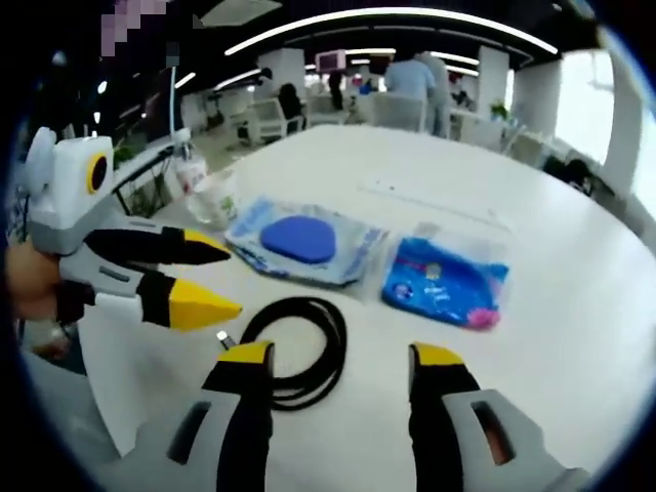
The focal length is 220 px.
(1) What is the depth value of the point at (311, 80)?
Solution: 3.835m.
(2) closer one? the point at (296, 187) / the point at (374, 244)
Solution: The point at (374, 244).
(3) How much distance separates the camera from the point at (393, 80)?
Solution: 1.629m.
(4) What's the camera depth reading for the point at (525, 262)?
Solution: 0.236m.
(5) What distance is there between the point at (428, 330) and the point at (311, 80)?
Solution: 5.430m.
